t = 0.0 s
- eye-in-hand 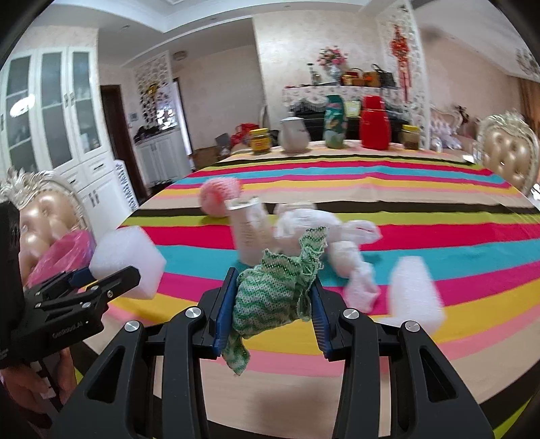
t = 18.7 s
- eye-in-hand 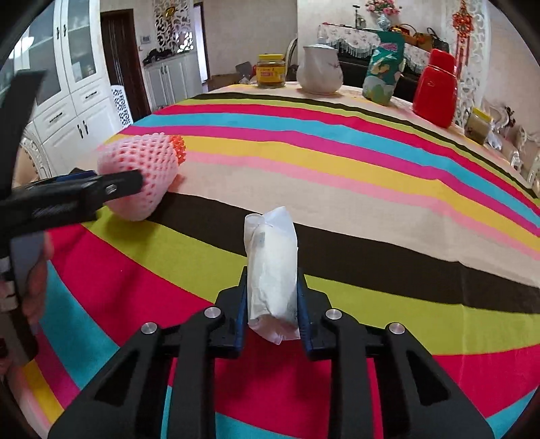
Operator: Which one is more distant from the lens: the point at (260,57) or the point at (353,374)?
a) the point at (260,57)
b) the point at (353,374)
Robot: a)
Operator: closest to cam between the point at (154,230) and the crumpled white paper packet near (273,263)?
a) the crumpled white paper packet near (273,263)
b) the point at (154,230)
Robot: a)
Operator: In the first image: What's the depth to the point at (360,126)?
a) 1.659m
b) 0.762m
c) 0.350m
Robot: b)
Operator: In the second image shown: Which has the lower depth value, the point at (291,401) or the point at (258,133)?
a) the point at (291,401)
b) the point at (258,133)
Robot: a)
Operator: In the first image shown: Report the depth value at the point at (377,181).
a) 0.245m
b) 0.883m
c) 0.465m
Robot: c)
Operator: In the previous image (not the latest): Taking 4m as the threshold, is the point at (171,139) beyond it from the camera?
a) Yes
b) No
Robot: b)
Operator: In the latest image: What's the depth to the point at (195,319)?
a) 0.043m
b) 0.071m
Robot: b)
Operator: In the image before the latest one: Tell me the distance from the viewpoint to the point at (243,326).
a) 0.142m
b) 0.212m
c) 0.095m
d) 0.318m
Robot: c)
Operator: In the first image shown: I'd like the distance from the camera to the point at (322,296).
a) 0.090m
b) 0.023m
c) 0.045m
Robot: a)
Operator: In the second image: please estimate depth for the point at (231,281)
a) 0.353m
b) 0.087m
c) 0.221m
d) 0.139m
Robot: d)
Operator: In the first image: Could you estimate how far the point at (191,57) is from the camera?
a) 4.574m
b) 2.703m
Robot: b)
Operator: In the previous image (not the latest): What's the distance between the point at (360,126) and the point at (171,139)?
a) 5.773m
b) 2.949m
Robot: b)
